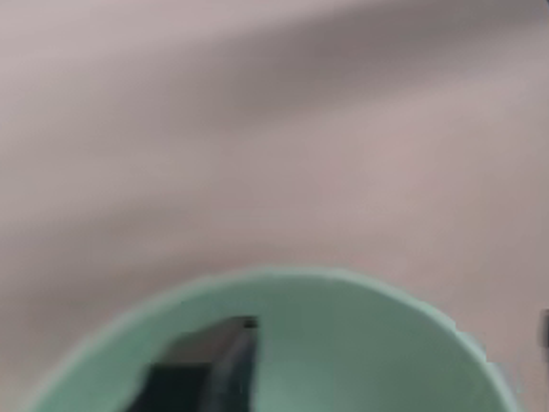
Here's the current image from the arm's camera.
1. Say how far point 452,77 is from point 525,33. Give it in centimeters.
4.3
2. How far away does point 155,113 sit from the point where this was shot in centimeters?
35.6
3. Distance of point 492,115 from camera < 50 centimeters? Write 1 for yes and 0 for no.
1
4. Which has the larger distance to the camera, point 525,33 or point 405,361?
point 525,33
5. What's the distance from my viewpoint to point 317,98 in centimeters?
34.3
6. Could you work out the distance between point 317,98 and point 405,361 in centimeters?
17.8
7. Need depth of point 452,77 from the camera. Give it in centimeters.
33.6
